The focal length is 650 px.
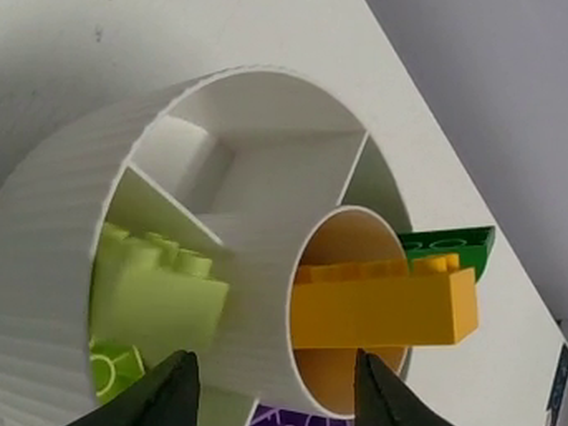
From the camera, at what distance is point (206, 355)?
189 mm

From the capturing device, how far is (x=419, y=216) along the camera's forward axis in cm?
44.1

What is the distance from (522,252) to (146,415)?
1.872 ft

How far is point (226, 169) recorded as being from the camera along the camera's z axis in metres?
0.278

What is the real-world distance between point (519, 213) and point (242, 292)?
17.77 inches

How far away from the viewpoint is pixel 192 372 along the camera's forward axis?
0.141m

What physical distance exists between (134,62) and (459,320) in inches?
6.97

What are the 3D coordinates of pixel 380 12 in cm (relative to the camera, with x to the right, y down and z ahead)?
(6.5, -13.3, 45.1)

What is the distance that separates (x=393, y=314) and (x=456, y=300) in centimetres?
1.7

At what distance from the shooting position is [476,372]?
49.5 cm

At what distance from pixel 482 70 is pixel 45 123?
32.0 centimetres

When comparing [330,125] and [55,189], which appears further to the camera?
[330,125]

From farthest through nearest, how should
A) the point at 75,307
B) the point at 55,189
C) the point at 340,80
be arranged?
the point at 340,80 > the point at 55,189 > the point at 75,307

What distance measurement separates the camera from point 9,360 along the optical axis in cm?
18.0

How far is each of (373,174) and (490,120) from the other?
11.07 inches

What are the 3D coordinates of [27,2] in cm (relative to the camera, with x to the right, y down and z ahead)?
(-9.3, -7.5, 24.7)

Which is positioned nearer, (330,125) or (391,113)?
(330,125)

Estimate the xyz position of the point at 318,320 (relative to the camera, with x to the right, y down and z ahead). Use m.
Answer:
(0.010, 0.031, 0.187)

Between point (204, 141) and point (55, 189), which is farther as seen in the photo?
point (204, 141)

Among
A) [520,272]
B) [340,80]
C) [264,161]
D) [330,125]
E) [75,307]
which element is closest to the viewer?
[75,307]

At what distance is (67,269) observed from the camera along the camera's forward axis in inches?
6.23

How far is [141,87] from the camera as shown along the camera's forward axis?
28.1cm

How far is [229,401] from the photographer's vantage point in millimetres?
193
